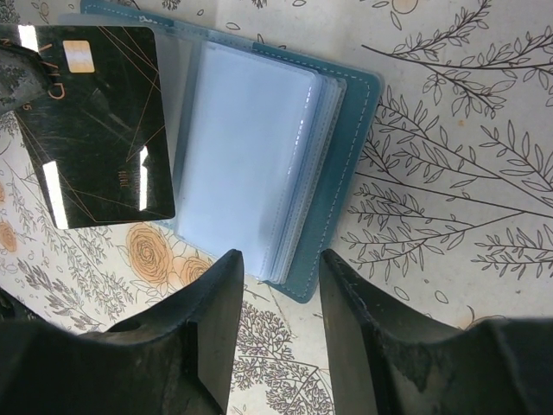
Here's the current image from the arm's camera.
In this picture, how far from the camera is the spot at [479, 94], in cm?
That's 12.5 cm.

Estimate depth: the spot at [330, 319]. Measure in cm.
Looks like 11.4 cm.

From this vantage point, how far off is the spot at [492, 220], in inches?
Its depth is about 5.2 in.

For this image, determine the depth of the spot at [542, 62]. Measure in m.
About 0.114 m from the camera.

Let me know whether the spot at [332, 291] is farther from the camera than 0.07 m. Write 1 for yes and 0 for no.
1

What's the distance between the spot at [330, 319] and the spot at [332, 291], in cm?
Just about 1.2 cm.

